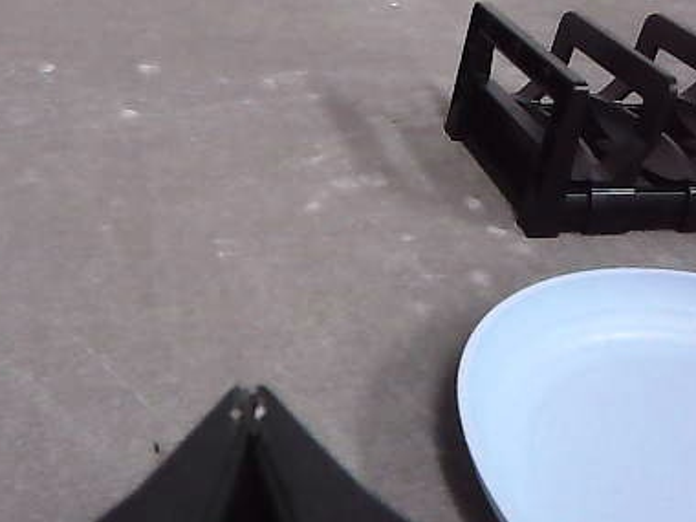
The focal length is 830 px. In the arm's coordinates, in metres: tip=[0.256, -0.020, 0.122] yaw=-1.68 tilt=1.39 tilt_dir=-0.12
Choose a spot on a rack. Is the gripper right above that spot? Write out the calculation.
Rack: at (647, 123)
Going straight down, the gripper lands: below the picture
Gap right in the picture: about 0.193 m
Gap up in the picture: about 0.269 m
Picture right, in the arm's axes = (cos(yaw), sin(yaw)) = (cos(-1.68), sin(-1.68)) = (-0.109, -0.994)
Picture up, in the arm's axes = (-sin(yaw), cos(yaw)) = (0.994, -0.109)
Move = gap right * picture right + gap up * picture up = 0.193 * (-0.109, -0.994) + 0.269 * (0.994, -0.109) = (0.246, -0.221) m
Target = tip + move = (0.256, -0.020) + (0.246, -0.221) = (0.502, -0.241) m
Length of the move = sqrt(0.246^2 + (-0.221)^2) = 0.331 m
Lined up (within 0.02 m)? 0.331 >= 0.02, so no
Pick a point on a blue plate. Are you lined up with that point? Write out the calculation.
Blue plate: at (656, 438)
Going straight down, the gripper lands: below the picture
Gap right in the picture: about 0.149 m
Gap up in the picture: about 0.112 m
Picture right, in the arm's axes = (cos(yaw), sin(yaw)) = (cos(-1.68), sin(-1.68)) = (-0.109, -0.994)
Picture up, in the arm's axes = (-sin(yaw), cos(yaw)) = (0.994, -0.109)
Move = gap right * picture right + gap up * picture up = 0.149 * (-0.109, -0.994) + 0.112 * (0.994, -0.109) = (0.095, -0.160) m
Target = tip + move = (0.256, -0.020) + (0.095, -0.160) = (0.351, -0.180) m
Length of the move = sqrt(0.095^2 + (-0.160)^2) = 0.186 m
Lined up (within 0.02 m)? 0.186 >= 0.02, so no
